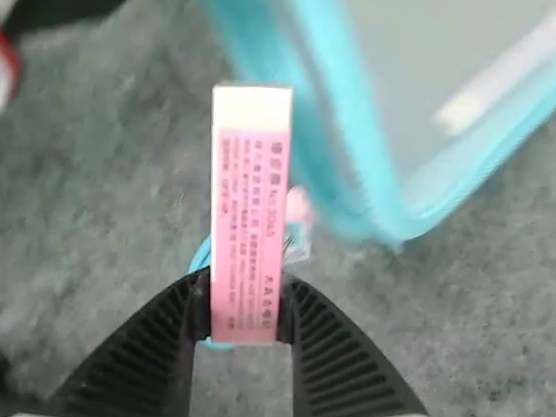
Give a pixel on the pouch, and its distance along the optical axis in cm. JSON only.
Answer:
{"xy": [426, 62], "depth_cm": 21.1}

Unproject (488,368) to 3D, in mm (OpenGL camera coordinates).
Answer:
(116, -88, -252)

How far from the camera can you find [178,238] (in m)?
0.221

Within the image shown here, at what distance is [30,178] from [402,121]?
0.174m

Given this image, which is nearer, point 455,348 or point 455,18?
point 455,18

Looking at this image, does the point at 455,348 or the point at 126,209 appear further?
the point at 455,348

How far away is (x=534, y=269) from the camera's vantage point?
0.241 m

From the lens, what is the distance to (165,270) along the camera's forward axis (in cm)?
22.5

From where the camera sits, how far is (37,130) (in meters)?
0.205

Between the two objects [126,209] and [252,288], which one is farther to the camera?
[126,209]

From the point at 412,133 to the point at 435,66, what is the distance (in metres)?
0.032

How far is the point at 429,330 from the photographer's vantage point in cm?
24.4

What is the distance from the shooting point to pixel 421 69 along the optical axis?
211 mm

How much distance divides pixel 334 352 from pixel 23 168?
0.176 metres

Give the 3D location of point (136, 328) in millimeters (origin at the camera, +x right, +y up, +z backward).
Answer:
(-31, -27, -101)

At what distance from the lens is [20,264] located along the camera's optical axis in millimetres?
218

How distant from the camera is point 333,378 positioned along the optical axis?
91mm

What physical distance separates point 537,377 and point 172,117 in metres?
0.242
